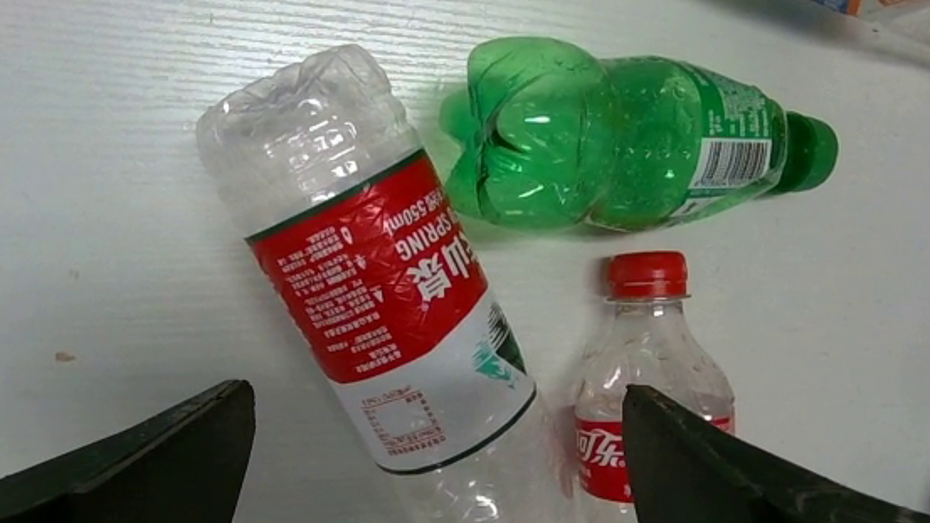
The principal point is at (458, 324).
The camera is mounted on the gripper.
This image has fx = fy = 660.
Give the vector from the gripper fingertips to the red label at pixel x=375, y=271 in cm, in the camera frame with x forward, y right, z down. 4.0, -1.8, -3.2
